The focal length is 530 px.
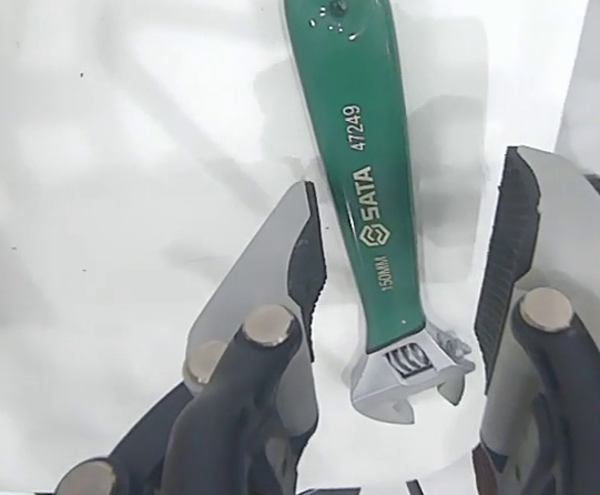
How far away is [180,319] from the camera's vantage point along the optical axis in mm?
175

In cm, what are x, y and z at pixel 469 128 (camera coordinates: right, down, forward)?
(3.8, -2.8, 12.0)

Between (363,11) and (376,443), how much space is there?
16.9 centimetres

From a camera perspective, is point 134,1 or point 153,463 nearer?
point 153,463

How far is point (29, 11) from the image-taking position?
116 mm

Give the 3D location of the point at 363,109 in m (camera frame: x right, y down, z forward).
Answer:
(0.012, -0.029, 0.110)

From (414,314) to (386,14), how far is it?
8.5 cm

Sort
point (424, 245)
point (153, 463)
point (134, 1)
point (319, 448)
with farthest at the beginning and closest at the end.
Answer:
point (319, 448)
point (424, 245)
point (134, 1)
point (153, 463)

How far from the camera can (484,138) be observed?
12.1cm

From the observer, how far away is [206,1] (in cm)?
10.9

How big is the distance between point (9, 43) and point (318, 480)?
0.644 feet

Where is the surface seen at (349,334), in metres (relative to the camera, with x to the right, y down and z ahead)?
(0.015, 0.028, 0.173)

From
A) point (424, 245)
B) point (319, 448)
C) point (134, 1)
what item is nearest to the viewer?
point (134, 1)

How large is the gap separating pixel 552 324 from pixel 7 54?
12.3cm

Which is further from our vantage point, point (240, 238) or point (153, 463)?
point (240, 238)

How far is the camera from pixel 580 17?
0.100m

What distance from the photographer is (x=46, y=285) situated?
0.171m

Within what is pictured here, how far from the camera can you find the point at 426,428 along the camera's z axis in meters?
0.205

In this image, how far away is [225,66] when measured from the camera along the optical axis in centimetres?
11.8

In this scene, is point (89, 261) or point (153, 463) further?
point (89, 261)

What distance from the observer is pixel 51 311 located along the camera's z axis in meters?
0.178

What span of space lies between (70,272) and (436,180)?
106mm

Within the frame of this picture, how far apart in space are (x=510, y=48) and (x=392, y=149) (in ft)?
0.113
